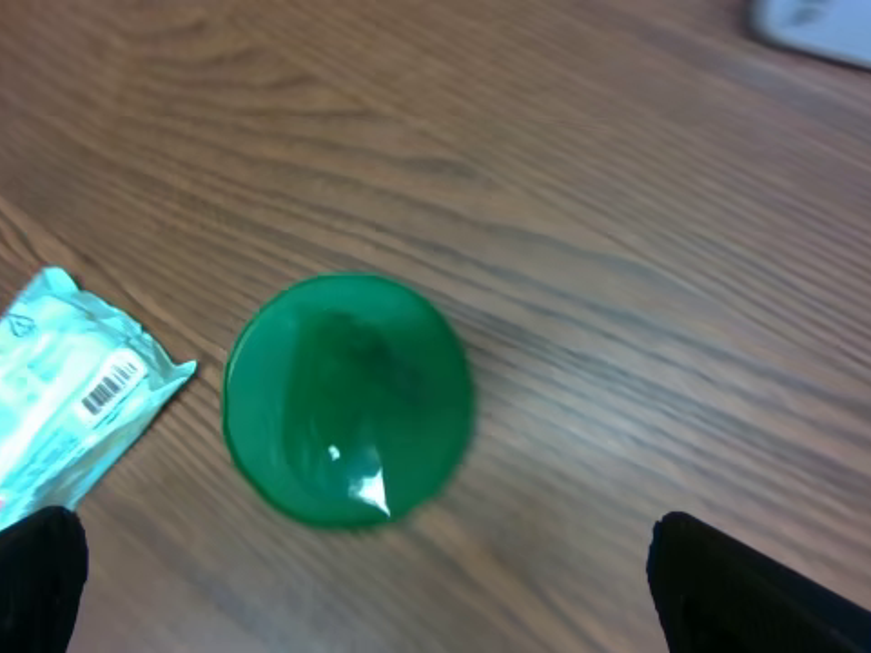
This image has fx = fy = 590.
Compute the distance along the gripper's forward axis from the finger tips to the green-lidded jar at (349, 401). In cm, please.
5.3
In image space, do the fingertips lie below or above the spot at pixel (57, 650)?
above
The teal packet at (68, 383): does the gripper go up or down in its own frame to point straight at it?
down
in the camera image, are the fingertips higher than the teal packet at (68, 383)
no
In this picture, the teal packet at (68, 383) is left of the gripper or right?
left
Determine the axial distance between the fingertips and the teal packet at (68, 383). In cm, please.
12.5
